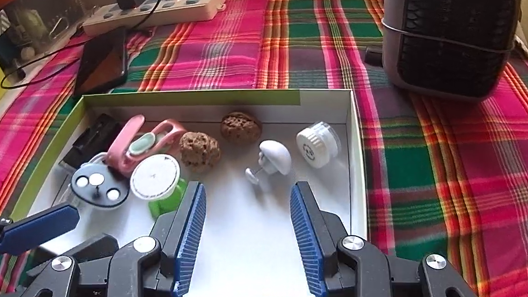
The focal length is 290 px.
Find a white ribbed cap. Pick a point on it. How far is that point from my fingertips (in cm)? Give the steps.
Where the fingertips would meet: at (247, 196), depth ≈ 12.9 cm
White ribbed cap: at (316, 145), depth ≈ 17.2 cm
Forward = object depth − fingertip depth = 17.2 − 12.9 = 4.3 cm
Right of the fingertips ≈ 4.2 cm
Down from the fingertips ≈ -2.0 cm
Straight-line distance = √(forward² + right² + down²) = √(4.3² + 4.2² + (-2.0)²) = 6.3 cm
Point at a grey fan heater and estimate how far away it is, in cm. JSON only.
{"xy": [450, 16], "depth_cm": 15.6}
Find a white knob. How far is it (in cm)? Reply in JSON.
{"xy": [272, 159], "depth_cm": 17.4}
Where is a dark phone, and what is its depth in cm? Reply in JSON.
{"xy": [105, 64], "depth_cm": 32.9}
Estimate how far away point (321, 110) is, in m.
0.203
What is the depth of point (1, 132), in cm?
29.6
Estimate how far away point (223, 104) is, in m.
0.218
